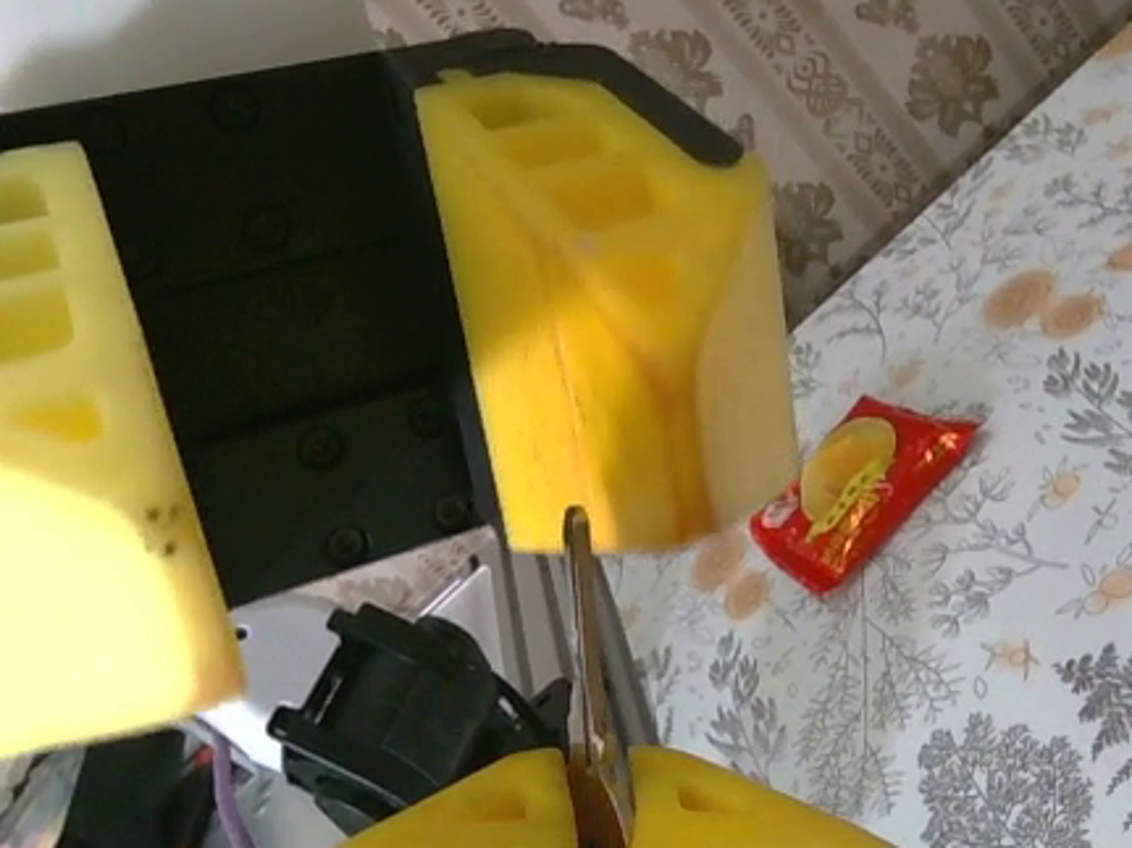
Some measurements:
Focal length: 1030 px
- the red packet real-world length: 10 cm
